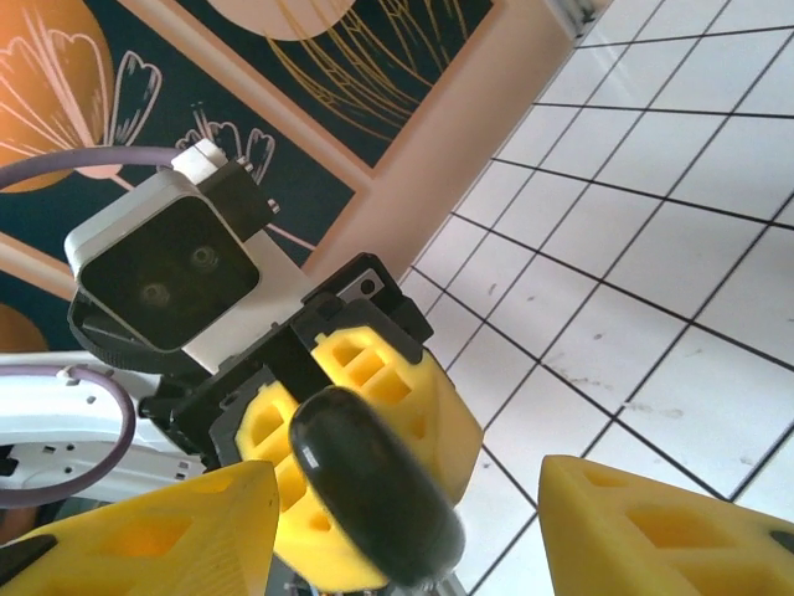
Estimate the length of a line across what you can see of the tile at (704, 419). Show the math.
True span ≈ 9.5 cm
Opposite edges: (676, 459), (753, 354)
Apparent span = √((753 − 676)² + (459 − 354)²) = 130 px
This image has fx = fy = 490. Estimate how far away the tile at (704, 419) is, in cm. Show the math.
Depth = focal length × true span ÷ apparent span = 490 × 9.5 ÷ 130 = 35.8 cm
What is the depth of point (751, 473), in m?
0.320
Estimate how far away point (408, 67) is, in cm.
71.7
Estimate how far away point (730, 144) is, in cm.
45.1
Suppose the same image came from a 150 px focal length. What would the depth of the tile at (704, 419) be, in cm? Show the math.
Depth = focal length × true span ÷ apparent span = 150 × 9.5 ÷ 130 = 11.0 cm
